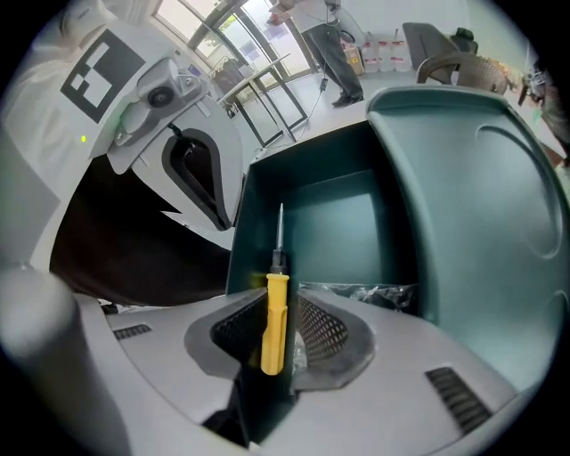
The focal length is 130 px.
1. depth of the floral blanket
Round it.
I'd need a view that shows the floral blanket, and this one doesn't.
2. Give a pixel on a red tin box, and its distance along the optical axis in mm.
I'd need a view that shows the red tin box, and this one doesn't.
3. How far away from the viewer does the screwdriver sit? No need to be exact.
97 mm
4. distance camera the surface at [188, 115]
No need to be exact.
71 mm
5. What's the camera's distance to the surface at [211, 137]? No need to be exact.
86 mm
